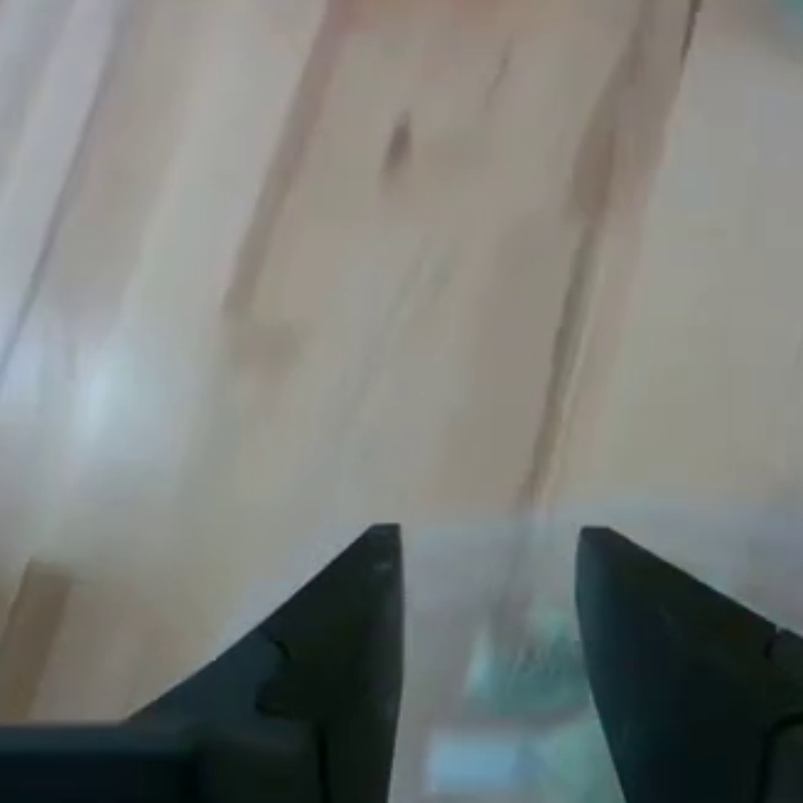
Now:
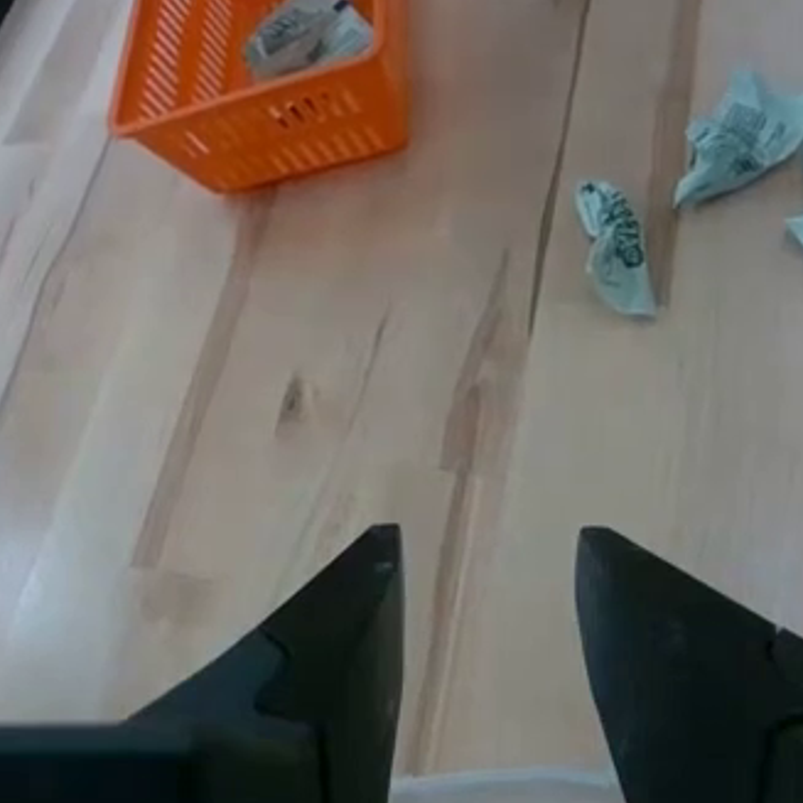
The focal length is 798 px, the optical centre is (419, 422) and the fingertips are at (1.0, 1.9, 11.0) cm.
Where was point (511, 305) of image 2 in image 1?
[663, 24]
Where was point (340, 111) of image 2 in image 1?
out of view
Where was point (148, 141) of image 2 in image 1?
out of view
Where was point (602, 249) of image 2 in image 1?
out of view
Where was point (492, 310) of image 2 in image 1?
[639, 35]
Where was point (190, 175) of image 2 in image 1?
out of view
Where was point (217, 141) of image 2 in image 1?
out of view
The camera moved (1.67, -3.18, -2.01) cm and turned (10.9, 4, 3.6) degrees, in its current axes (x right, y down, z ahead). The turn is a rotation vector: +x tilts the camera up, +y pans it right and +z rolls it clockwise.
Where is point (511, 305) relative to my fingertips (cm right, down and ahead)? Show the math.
In image 1: (663, 24)
Lens distortion: small
With the camera's turn undone = (663, 24) rotated by (-10.9, -4, -3.6) degrees = (570, 193)
Shift in y = 193 - 305 = -112 px
Pixels from centre = 193 - 422 = -229 px
Depth = (focal length * move down - pixels from centre * move ahead) / shift = (798 * (-3.18) - (-229) * (-2.01)) / (-112) = (-2537.64 - 460.29) / (-112) = -2997.93 / (-112) = 26.8 cm
Right of the camera = (x - centre x) * depth / focal length = (511 - 419) * 26.8 / 798 = 3.1 cm
Down from the camera = (y - centre y) * depth / focal length = (305 - 422) * 26.8 / 798 = -3.9 cm
From the fingertips = (right, down, depth) - fingertips = (3.1, -3.9, 26.8) - (1.0, 1.9, 11.0) = (2.1, -5.8, 15.8) cm
Would the fingertips close on that exact spot? no
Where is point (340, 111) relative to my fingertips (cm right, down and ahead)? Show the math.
In image 1: out of view, so can't triangulate
Estimated depth: about 29.4 cm
Right of the camera = (x - centre x) * depth / focal length = (340 - 419) * 29.4 / 798 = -2.9 cm
Down from the camera = (y - centre y) * depth / focal length = (111 - 422) * 29.4 / 798 = -11.5 cm
From the fingertips = (right, down, depth) - fingertips = (-2.9, -11.5, 29.4) - (1.0, 1.9, 11.0) = (-3.9, -13.4, 18.4) cm
Would the fingertips close on that exact spot? no
